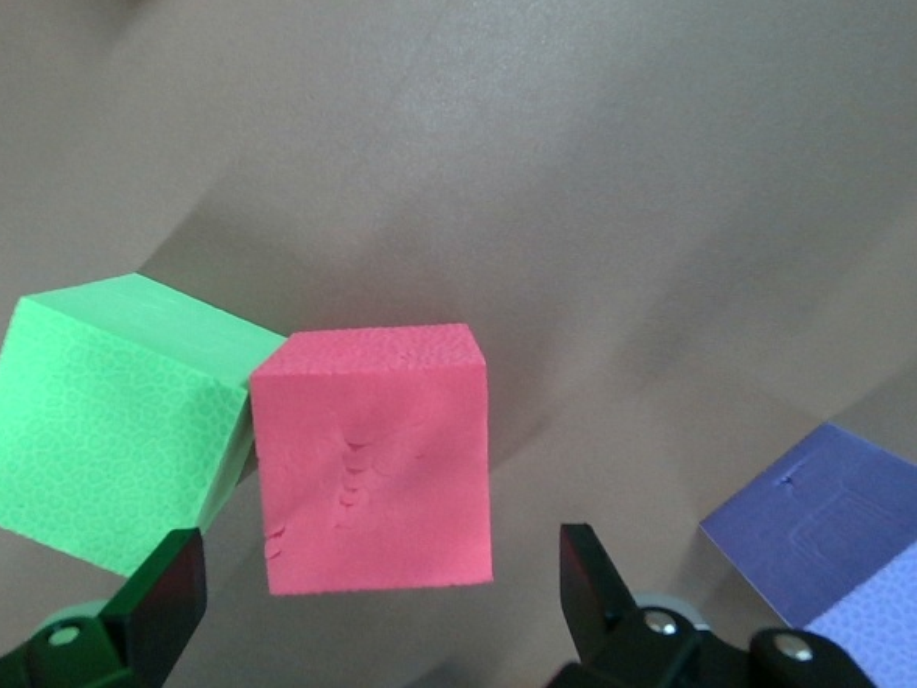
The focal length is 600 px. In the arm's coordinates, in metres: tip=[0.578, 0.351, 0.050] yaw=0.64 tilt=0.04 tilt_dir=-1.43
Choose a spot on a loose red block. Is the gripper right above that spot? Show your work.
Loose red block: at (371, 461)
Where the gripper would land: (382, 536)
Offset right in the picture ≈ -0.002 m
Offset up in the picture ≈ 0.024 m
Picture right, in the arm's axes = (cos(yaw), sin(yaw)) = (cos(0.64), sin(0.64)) = (0.802, 0.597)
Picture up, in the arm's axes = (-sin(yaw), cos(yaw)) = (-0.597, 0.802)
Move = offset right * picture right + offset up * picture up = -0.002 * (0.802, 0.597) + 0.024 * (-0.597, 0.802) = (-0.016, 0.018) m
New position = tip + move = (0.578, 0.351) + (-0.016, 0.018) = (0.562, 0.369) m
Distance to move = sqrt((-0.016)^2 + 0.018^2) = 0.024 m
Lined up (within 0.02 m)? 0.024 >= 0.02, so no
